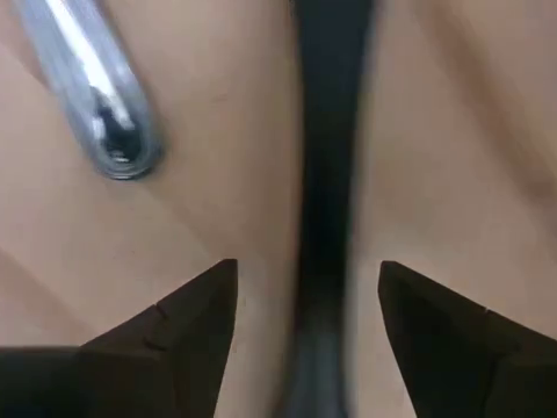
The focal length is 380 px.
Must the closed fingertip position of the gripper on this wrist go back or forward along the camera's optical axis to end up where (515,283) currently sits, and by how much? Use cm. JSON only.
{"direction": "forward", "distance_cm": 2.2}

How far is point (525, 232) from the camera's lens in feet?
0.412

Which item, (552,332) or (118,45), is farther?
(552,332)

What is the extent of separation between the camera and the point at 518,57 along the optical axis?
108 millimetres

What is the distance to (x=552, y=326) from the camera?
139 millimetres

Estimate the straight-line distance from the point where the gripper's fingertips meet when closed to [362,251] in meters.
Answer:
0.021

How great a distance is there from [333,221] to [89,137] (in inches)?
2.91

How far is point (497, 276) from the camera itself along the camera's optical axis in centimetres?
13.0

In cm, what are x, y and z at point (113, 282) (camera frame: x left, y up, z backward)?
(5.1, -2.3, -11.5)

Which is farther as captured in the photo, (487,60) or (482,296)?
(482,296)

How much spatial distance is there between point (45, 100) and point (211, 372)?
0.266 feet

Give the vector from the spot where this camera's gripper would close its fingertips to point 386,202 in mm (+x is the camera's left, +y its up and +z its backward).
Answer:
(-23, 21, -9)

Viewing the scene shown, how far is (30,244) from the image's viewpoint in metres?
0.109

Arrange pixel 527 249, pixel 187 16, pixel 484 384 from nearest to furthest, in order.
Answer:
pixel 484 384 < pixel 187 16 < pixel 527 249

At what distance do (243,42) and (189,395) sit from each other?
0.085m

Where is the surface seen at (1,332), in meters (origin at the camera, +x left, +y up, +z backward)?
(0.086, -0.039, -0.116)

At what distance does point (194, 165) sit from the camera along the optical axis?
10.7 cm

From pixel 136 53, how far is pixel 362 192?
0.244 feet

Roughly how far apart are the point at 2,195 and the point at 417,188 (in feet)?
0.397

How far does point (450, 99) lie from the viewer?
0.110 m

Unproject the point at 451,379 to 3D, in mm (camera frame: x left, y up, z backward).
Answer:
(-33, -32, -70)

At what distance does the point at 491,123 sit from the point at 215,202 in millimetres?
87

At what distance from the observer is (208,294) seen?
79 millimetres

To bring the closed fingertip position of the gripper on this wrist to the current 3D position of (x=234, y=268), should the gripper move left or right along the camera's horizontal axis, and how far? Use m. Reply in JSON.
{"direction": "left", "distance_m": 0.023}

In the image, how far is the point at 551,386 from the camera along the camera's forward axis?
4.8 centimetres

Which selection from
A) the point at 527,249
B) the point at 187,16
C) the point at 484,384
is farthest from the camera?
the point at 527,249

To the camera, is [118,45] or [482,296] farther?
[482,296]
